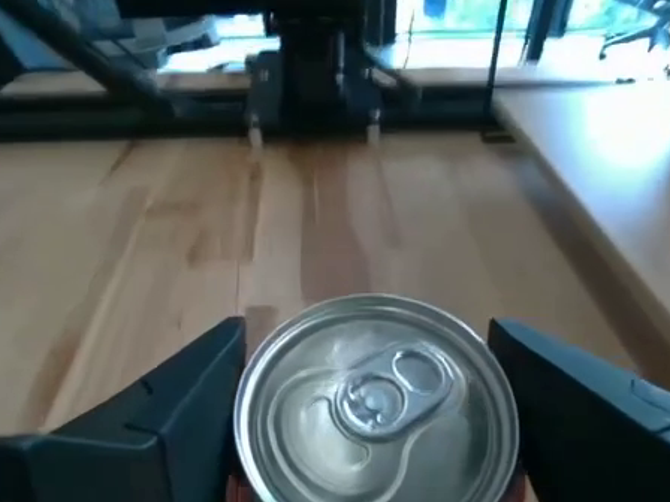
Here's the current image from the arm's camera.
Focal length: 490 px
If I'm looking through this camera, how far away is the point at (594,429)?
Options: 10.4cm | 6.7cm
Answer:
6.7cm
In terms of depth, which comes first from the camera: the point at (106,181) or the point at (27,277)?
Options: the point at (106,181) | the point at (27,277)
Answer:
the point at (27,277)
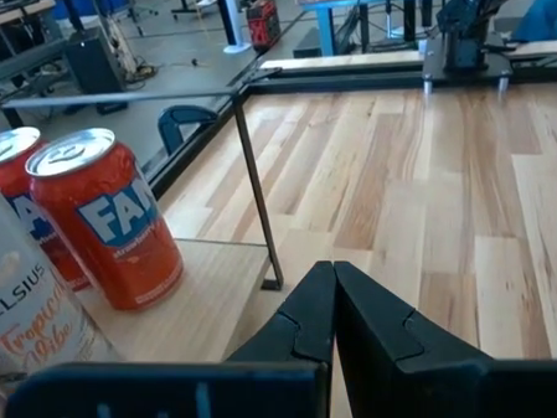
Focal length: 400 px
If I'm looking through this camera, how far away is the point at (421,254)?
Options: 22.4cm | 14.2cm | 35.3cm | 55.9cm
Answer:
35.3cm
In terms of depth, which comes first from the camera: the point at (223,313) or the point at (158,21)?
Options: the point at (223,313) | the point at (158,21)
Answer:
the point at (223,313)
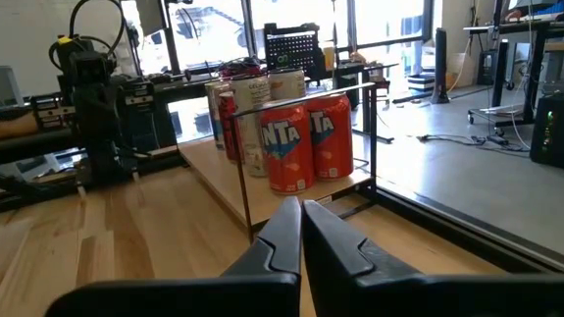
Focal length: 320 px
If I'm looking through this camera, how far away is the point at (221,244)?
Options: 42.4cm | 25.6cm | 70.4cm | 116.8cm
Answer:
42.4cm
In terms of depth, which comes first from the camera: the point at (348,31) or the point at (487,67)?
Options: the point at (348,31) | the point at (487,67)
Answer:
the point at (348,31)
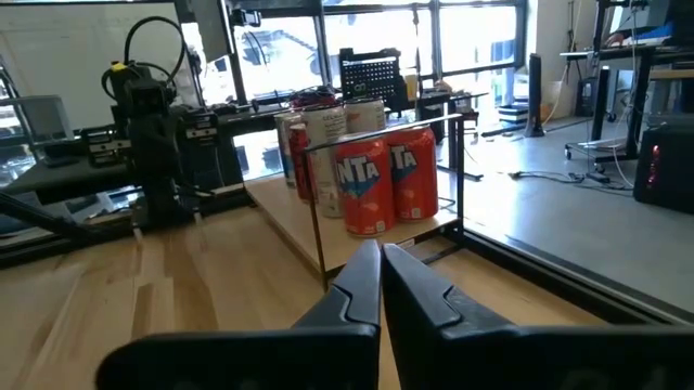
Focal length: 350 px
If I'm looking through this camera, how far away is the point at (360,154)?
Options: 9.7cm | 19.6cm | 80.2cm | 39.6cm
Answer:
39.6cm
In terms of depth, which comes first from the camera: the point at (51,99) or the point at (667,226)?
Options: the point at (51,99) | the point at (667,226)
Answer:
the point at (51,99)
